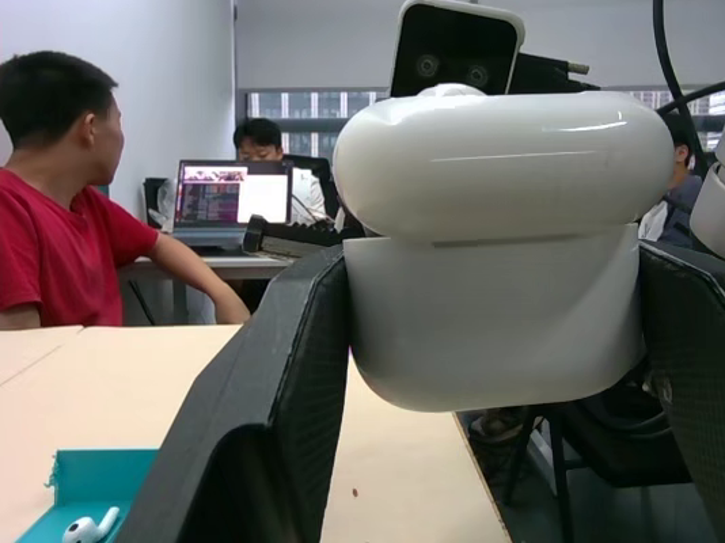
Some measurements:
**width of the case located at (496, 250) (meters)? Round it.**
0.05 meters

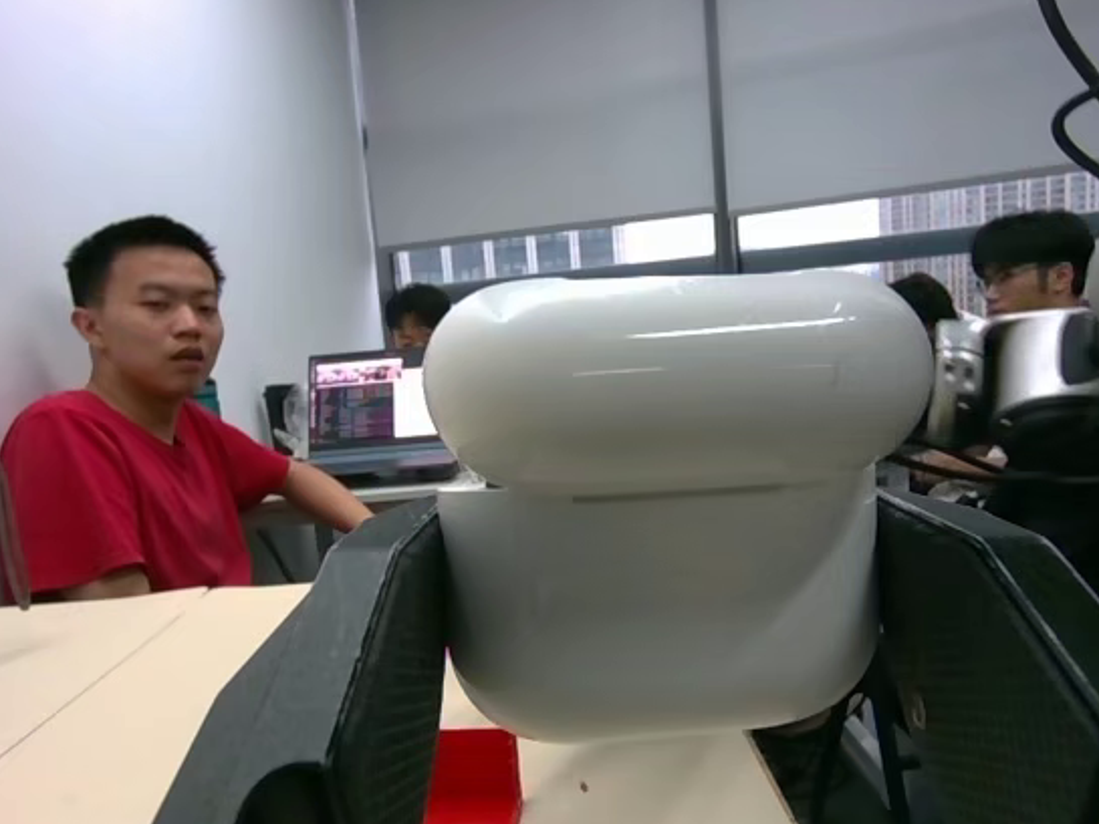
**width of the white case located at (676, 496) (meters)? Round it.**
0.05 meters

